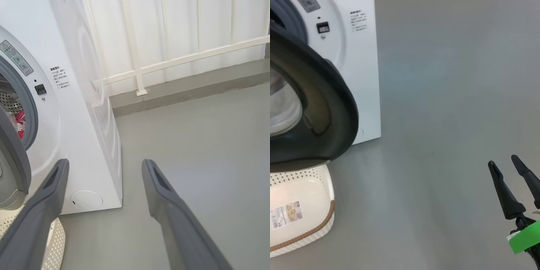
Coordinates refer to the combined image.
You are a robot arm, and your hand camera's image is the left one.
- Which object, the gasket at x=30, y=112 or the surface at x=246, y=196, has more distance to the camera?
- The surface at x=246, y=196.
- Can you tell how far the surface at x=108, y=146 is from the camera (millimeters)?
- 534 mm.
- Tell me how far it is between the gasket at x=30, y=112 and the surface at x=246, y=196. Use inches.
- 24.4 in.
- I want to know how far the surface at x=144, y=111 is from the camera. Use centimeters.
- 118.7 cm.
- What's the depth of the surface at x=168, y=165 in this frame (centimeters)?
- 74.4 cm.
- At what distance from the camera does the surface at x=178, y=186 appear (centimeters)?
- 64.6 cm.
